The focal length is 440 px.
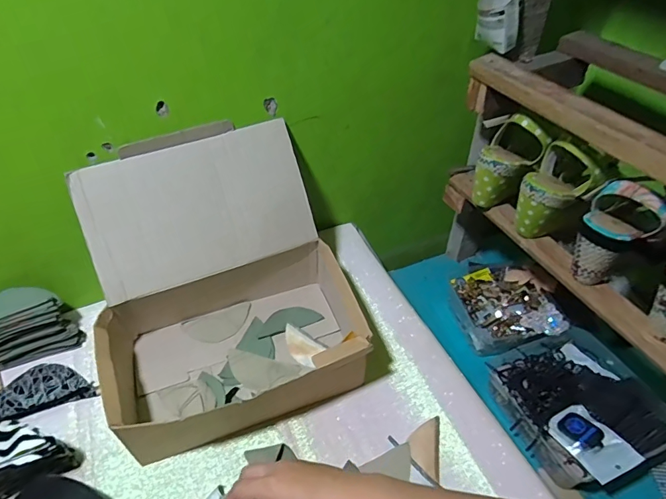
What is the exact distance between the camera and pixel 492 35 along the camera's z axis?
64.2 centimetres

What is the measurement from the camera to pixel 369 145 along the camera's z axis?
2.498ft

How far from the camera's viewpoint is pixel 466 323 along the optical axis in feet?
2.647

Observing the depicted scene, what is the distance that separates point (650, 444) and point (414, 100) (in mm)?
592

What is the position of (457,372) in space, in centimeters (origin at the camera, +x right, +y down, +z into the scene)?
(16.9, 16.9, 61.9)

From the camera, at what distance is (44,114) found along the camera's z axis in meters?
0.514

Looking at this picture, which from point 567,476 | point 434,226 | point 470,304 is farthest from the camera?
point 434,226

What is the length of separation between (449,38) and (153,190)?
49.9cm

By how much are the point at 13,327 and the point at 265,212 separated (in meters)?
0.397

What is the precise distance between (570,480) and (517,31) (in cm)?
61.8

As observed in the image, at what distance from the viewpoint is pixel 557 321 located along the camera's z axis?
737 millimetres

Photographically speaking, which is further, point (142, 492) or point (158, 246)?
point (158, 246)

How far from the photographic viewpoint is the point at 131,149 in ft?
1.875

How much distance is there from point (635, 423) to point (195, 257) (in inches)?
25.66

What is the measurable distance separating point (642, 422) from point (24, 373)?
0.876 meters

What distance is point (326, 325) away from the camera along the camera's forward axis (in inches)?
27.08

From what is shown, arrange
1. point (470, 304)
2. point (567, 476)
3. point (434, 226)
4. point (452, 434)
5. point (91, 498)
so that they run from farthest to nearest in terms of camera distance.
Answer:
1. point (434, 226)
2. point (470, 304)
3. point (567, 476)
4. point (452, 434)
5. point (91, 498)

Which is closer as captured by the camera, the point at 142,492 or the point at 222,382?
the point at 142,492

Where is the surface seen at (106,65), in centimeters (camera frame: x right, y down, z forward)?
(-27.4, -22.2, 50.8)

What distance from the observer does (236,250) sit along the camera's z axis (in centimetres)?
63.3

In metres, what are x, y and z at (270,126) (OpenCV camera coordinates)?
(-0.091, -0.177, 0.626)

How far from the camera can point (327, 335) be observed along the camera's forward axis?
0.680 metres

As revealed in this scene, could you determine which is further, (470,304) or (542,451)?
(470,304)
